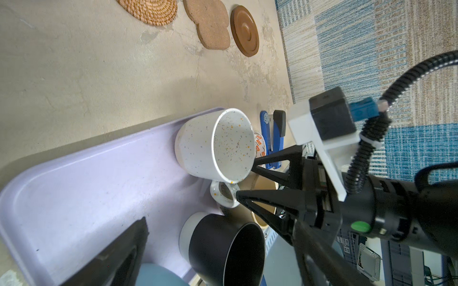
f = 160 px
<question>what is distance of the speckled white cup at (207, 155) to the camera
Options: 18.7 centimeters | 11.0 centimeters | 6.4 centimeters | 3.8 centimeters</question>
<answer>18.7 centimeters</answer>
<question>Camera distance of the wooden coaster at (244, 28)?
Options: 39.9 centimeters | 69.8 centimeters</question>
<answer>39.9 centimeters</answer>
<question>Next: overall length of the speckled white cup at (207, 155).
Options: 4.2 centimeters | 11.7 centimeters | 8.3 centimeters | 5.9 centimeters</question>
<answer>11.7 centimeters</answer>
